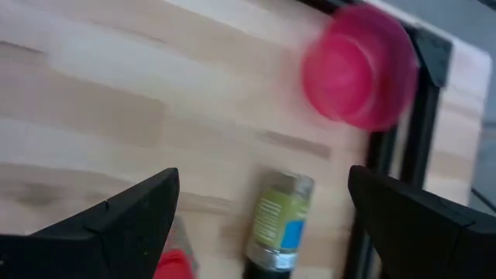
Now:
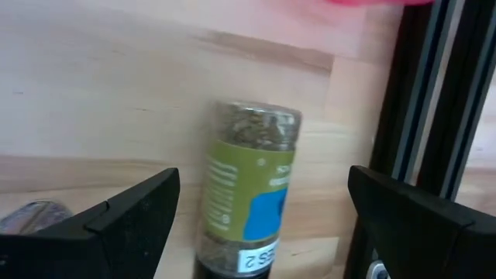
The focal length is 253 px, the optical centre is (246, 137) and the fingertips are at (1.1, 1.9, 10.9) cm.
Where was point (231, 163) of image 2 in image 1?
[277, 202]
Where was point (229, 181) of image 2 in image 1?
[275, 212]
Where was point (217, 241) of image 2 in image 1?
[265, 248]
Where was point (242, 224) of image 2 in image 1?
[281, 238]
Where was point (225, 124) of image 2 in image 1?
[276, 182]
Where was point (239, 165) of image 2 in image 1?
[281, 203]
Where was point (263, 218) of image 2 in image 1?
[291, 236]
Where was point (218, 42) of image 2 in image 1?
[269, 136]
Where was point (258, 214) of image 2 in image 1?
[289, 233]
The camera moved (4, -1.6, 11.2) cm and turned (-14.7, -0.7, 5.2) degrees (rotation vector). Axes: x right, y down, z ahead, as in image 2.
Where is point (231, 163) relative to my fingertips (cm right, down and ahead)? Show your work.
In image 1: (277, 202)
Lens distortion: small
Corrected for the turn = (277, 202) rotated by (14.7, 0.7, -5.2) degrees = (282, 133)
Disparity in x = 282 - 231 = 51 px
Pixels from centre = 282 - 246 = 36 px
Depth = (focal length * move right - pixels from centre * move ahead) / disparity = (253 * 4 - 36 * 11.2) / 51 = (1012 - 403.2) / 51 = 608.8 / 51 = 11.9 cm
Right of the camera = (x - centre x) * depth / focal length = (231 - 246) * 11.9 / 253 = -0.7 cm
Down from the camera = (y - centre y) * depth / focal length = (163 - 137) * 11.9 / 253 = 1.2 cm
From the fingertips = (right, down, depth) - fingertips = (-0.7, 1.2, 11.9) - (1.1, 1.9, 10.9) = (-1.8, -0.7, 1.0) cm
Is that point where the fingertips would close? maybe
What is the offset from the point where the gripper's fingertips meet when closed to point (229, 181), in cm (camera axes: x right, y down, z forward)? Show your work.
In image 1: (275, 212)
Lens distortion: small
Corrected for the turn = (275, 212) rotated by (14.7, 0.7, -5.2) degrees = (280, 142)
Disparity in x = 280 - 229 = 51 px
Pixels from centre = 280 - 246 = 34 px
Depth = (focal length * move right - pixels from centre * move ahead) / disparity = (253 * 4 - 34 * 11.2) / 51 = (1012 - 380.8) / 51 = 631.2 / 51 = 12.4 cm
Right of the camera = (x - centre x) * depth / focal length = (229 - 246) * 12.4 / 253 = -0.8 cm
Down from the camera = (y - centre y) * depth / focal length = (181 - 137) * 12.4 / 253 = 2.2 cm
From the fingertips = (right, down, depth) - fingertips = (-0.8, 2.2, 12.4) - (1.1, 1.9, 10.9) = (-1.9, 0.3, 1.5) cm
Is that point where the fingertips would close? maybe
